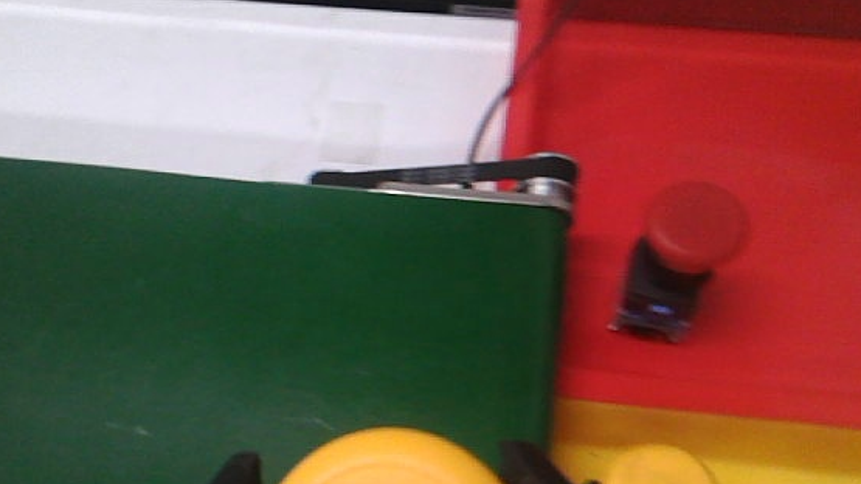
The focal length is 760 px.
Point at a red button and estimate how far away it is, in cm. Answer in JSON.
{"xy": [698, 224], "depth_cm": 28.7}
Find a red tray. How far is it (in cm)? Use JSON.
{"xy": [719, 70], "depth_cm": 41.4}
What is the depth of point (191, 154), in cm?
41.3
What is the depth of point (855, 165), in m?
0.384
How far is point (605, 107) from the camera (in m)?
0.408
